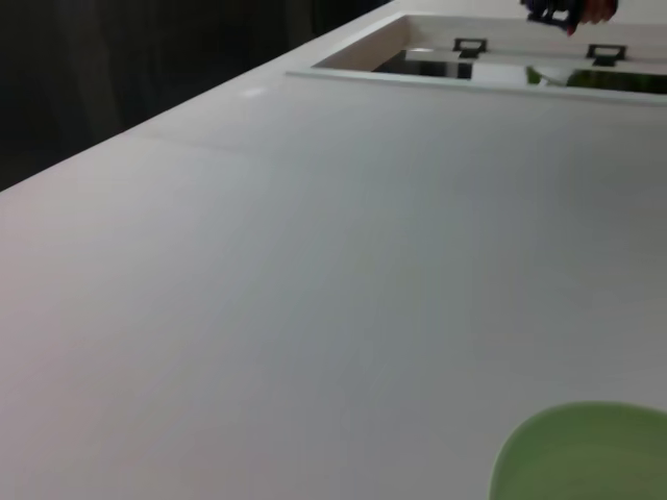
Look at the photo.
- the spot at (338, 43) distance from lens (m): 1.149
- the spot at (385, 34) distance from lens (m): 1.226
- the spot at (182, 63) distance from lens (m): 2.208
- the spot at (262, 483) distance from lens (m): 0.358
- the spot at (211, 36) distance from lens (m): 2.285
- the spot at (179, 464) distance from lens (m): 0.372
